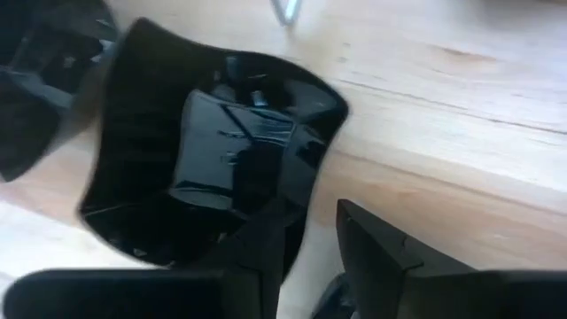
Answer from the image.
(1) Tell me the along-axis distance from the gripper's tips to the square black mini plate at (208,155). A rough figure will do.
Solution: around 2 centimetres
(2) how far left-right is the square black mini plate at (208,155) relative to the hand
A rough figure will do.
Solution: left by 4 centimetres
